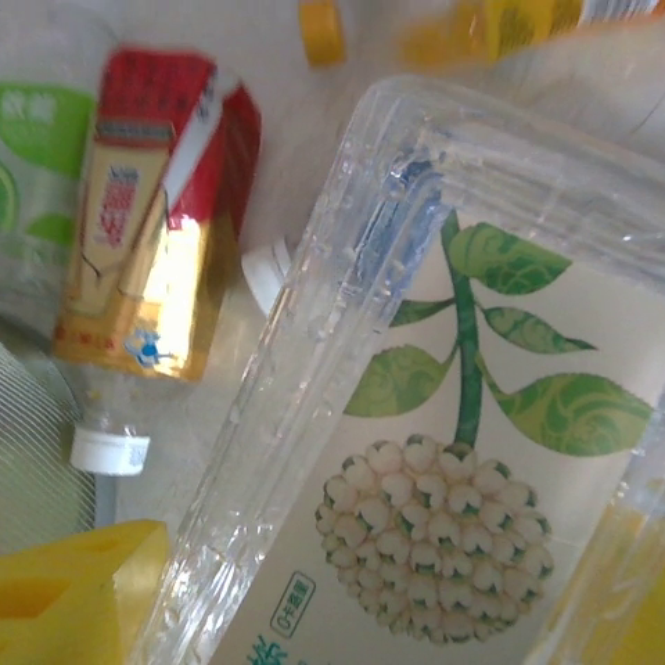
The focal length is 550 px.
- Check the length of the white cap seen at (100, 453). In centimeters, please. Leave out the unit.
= 3.0
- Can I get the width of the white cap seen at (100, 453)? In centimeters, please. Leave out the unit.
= 1.7
